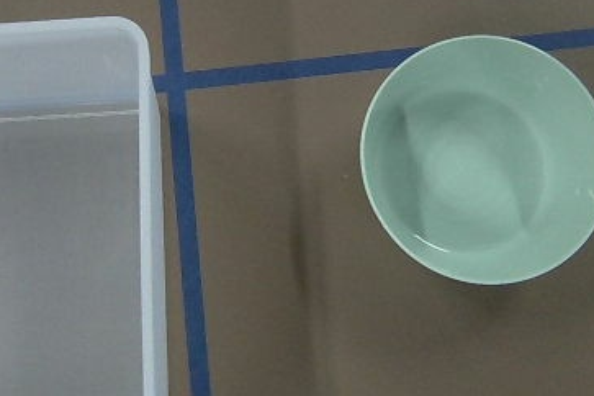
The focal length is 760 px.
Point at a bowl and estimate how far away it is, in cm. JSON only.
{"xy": [486, 148], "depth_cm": 39.6}
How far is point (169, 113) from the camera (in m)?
0.398
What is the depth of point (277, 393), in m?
0.374
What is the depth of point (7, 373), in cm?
37.1
